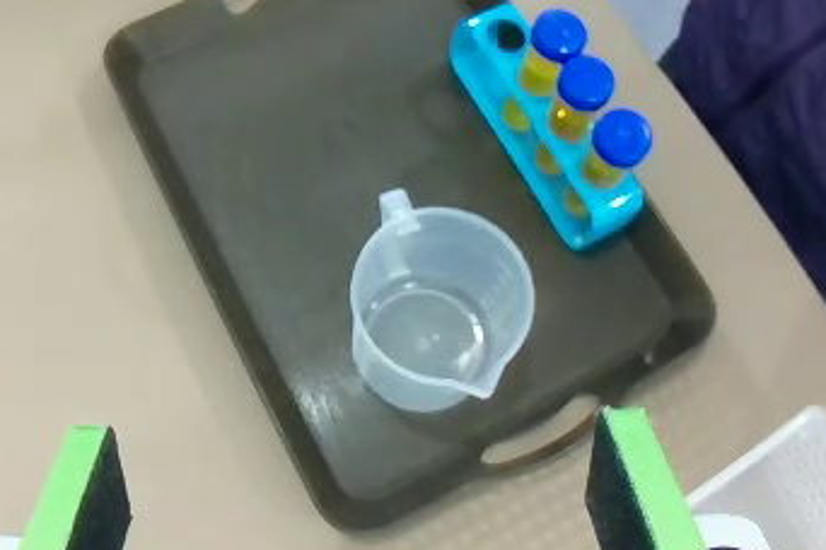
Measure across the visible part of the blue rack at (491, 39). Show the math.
Actual size: about 17.3 cm
Opposite edges: (471, 18), (615, 232)
Apparent size = sqrt((615 - 471)^2 + (232 - 18)^2) = 258 px
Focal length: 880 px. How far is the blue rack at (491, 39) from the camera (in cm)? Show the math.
Distance = focal length * actual size / apparent size = 880 * 17.3 / 258 = 59.0 cm
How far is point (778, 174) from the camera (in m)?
0.66
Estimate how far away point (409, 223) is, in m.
0.46
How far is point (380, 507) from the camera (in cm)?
49.7
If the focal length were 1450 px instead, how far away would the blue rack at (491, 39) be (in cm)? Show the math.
Distance = focal length * actual size / apparent size = 1450 * 17.3 / 258 = 97.2 cm
